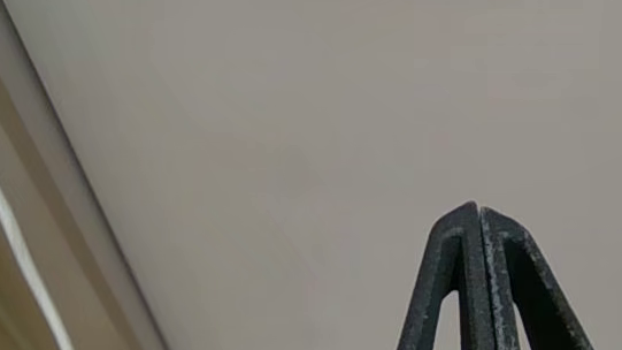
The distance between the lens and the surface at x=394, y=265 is 53.2 cm.
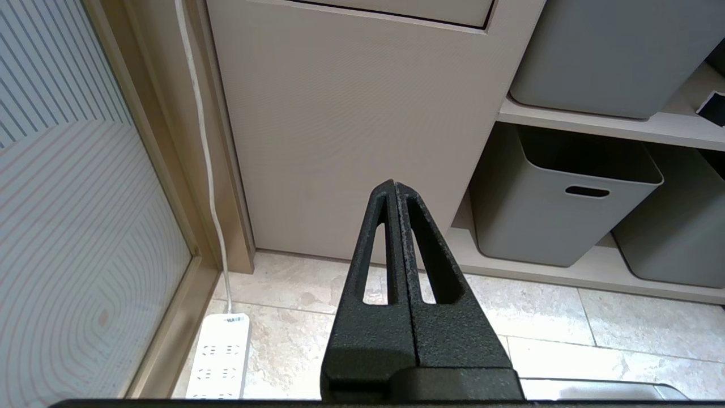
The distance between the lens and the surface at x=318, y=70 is 51.3 cm.
